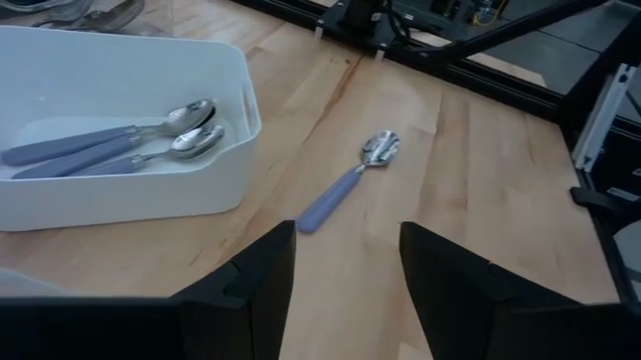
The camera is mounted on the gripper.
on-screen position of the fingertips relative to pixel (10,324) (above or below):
above
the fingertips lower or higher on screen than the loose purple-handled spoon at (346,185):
lower
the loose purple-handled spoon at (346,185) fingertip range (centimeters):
20.5
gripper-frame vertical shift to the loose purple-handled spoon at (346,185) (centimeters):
5.4 down
